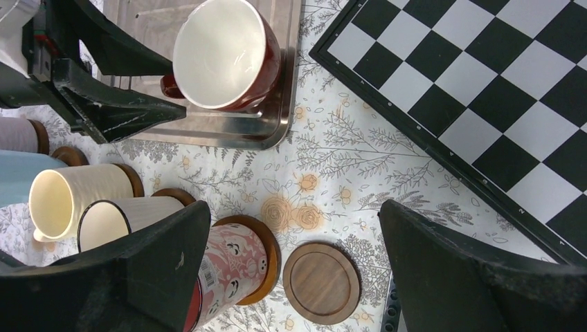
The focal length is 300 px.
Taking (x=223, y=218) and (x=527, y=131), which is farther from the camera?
(x=223, y=218)

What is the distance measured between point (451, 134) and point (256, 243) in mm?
228

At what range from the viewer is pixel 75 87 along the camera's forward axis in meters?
0.213

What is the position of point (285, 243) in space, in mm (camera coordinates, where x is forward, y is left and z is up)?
(352, 13, -87)

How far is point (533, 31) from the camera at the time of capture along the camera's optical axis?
243 mm

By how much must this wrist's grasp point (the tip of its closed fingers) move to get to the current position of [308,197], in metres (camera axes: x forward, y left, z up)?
(0.192, -0.014, -0.014)

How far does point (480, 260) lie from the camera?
0.237 ft

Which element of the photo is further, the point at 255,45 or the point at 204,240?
the point at 255,45

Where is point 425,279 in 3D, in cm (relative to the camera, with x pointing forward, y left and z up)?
(9.7, -4.2, -3.6)

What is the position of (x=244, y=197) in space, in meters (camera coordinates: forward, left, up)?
(0.375, 0.065, -0.035)

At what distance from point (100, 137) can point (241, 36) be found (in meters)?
0.176

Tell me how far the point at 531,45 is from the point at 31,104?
415mm

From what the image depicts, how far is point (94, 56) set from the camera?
0.278m

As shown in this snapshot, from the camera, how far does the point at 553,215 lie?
236mm

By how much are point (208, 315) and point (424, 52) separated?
12.05 inches

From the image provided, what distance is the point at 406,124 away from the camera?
0.923 feet

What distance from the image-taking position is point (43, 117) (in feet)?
1.817

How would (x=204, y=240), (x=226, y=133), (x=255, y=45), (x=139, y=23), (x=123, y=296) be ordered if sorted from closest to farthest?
(x=123, y=296), (x=204, y=240), (x=255, y=45), (x=226, y=133), (x=139, y=23)

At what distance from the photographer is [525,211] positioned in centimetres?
24.3

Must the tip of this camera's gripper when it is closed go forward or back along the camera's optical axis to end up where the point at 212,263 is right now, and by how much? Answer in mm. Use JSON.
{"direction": "forward", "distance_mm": 115}

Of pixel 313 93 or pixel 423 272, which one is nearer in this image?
pixel 423 272

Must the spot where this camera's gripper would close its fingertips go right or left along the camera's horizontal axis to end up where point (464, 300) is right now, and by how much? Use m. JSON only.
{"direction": "right", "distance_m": 0.043}

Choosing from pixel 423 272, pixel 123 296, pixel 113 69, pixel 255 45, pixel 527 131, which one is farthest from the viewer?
pixel 255 45

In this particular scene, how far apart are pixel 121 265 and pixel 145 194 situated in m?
0.413

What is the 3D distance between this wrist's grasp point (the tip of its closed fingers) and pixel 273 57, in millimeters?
182

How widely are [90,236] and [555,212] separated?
45.9 centimetres

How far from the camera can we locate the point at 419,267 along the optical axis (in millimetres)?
101
